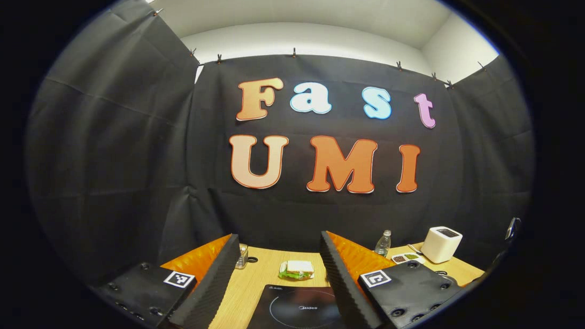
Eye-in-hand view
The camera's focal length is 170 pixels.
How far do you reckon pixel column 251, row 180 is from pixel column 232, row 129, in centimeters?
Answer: 33.6 cm
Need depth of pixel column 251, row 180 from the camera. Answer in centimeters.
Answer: 86.3 cm
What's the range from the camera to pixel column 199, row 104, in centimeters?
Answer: 86.0 cm
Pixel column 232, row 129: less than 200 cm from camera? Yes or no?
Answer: yes
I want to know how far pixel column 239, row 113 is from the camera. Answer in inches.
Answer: 35.1 in
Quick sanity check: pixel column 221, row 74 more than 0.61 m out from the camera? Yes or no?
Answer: yes
